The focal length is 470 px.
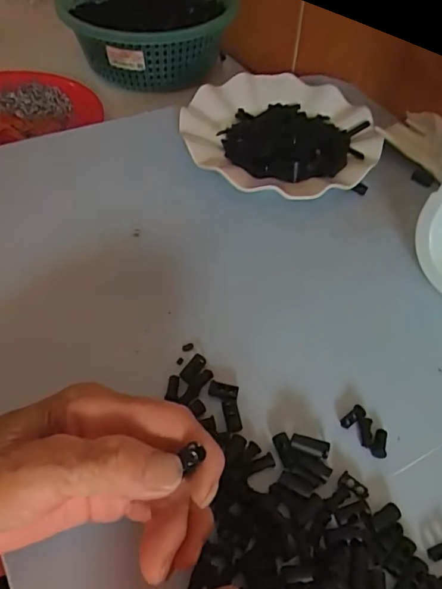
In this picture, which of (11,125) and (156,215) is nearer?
(156,215)

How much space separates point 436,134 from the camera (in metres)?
0.44

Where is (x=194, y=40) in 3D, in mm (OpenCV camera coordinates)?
(-31, -293, 545)

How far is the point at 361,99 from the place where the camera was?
1.533ft

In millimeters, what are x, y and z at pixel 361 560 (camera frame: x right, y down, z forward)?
(69, 131, 233)

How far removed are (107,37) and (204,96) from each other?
19.3 cm

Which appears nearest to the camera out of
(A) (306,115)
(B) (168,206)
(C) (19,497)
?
(C) (19,497)

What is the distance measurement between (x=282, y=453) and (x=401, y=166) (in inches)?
11.34

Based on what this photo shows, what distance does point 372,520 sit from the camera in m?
0.24

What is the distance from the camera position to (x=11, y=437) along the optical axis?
187mm

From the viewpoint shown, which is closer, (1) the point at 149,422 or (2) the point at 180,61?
(1) the point at 149,422

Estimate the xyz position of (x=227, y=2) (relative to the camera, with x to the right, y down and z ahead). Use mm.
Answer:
(9, -373, 603)

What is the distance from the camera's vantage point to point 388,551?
235mm

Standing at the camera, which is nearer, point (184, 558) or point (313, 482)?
point (184, 558)

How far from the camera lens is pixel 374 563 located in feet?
0.76

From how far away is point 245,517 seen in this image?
9.67 inches

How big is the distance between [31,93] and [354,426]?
1.892ft

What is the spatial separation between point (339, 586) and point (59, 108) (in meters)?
0.59

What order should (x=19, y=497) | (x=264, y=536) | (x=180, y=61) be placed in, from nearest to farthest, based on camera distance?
(x=19, y=497) → (x=264, y=536) → (x=180, y=61)

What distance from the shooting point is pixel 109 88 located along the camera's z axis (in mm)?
672

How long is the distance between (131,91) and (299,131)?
1.015 ft

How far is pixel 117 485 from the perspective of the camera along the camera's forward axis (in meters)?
0.18

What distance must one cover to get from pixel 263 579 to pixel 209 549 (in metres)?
0.03
